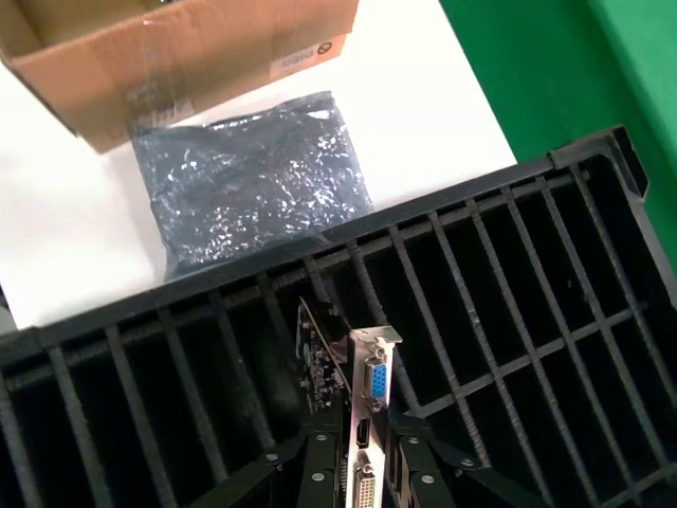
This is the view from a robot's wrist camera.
Query: Depth check: which is nearer the camera, pixel (662, 157) or pixel (327, 33)?
Result: pixel (327, 33)
Query: I need to know which of pixel (549, 51) and pixel (353, 115) is farther from the camera.
Result: pixel (549, 51)
Query: Camera-to-pixel (530, 183) range? In millimetres, please.
Result: 387
Query: What's the distance from my viewpoint to pixel (349, 184)? In millimetres, please.
Result: 474
Query: Quick one: depth of pixel (416, 214)? In millimetres, please.
Result: 345
